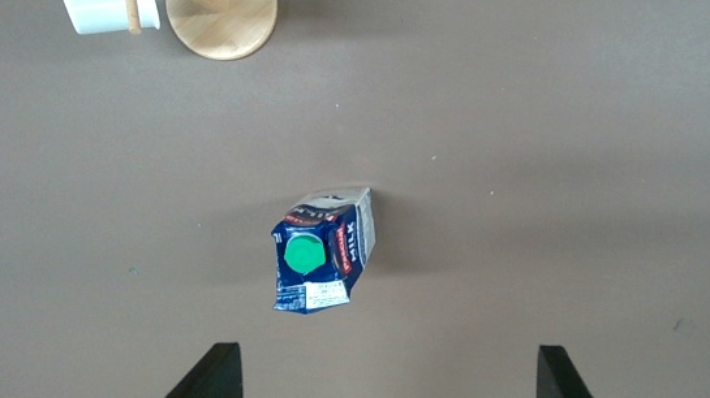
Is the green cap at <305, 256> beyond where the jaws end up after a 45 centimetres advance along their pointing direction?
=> Nope
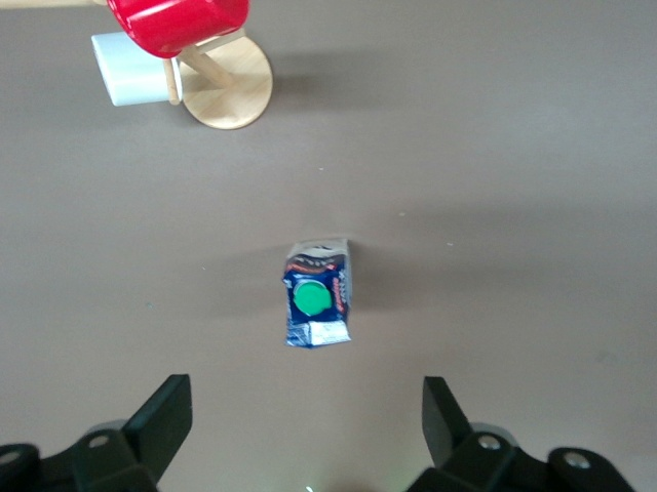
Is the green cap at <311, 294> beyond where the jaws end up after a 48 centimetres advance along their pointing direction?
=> Nope
